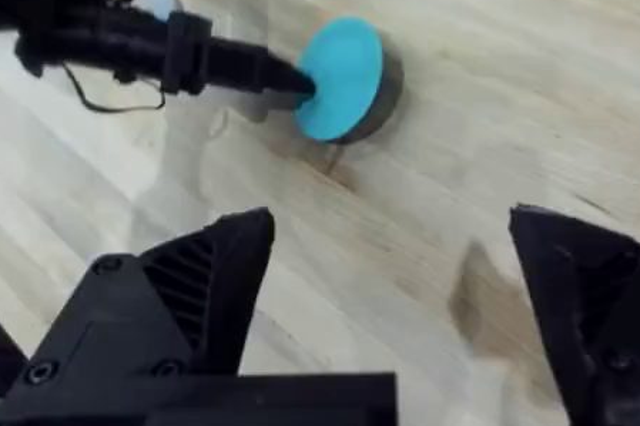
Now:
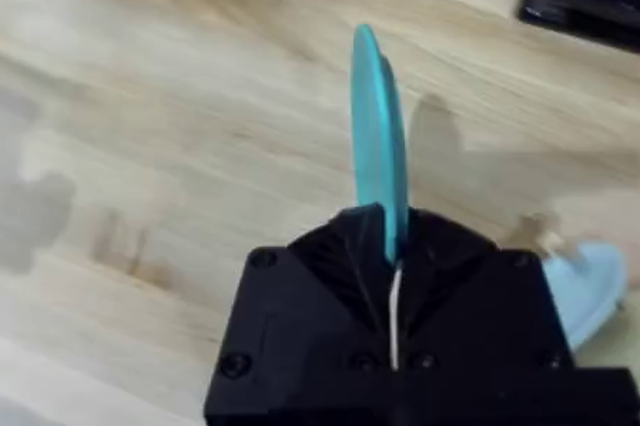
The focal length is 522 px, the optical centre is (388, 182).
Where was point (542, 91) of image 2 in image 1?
out of view
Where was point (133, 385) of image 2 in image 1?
[309, 276]
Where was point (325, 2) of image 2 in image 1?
out of view
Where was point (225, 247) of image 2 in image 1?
[413, 160]
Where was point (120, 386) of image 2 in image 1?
[298, 275]
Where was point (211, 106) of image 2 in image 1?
[422, 26]
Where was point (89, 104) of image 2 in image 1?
[318, 23]
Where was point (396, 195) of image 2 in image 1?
moved
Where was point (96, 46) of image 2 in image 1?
out of view
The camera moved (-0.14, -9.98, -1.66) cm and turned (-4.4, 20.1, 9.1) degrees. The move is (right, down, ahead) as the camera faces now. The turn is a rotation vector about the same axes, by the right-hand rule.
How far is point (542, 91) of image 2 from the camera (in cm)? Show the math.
Same point in image 1: out of view, so can't triangulate
Estimated depth ≈ 43.6 cm
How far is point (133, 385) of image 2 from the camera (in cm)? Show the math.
Same point in image 1: (309, 276)
Lens distortion: small
Corrected for the turn = (309, 276) rotated by (4.4, -20.1, -9.1) degrees = (121, 272)
Shift in y = 272 - 385 = -113 px
Pixels from centre = 272 - 182 = 90 px
Depth = (focal length × move down - pixels from centre × move ahead) / shift = (522 × (-9.98) - 90 × (-1.66)) / (-113) = (-5209.56 - (-149.4)) / (-113) = -5060.16 / (-113) = 44.8 cm
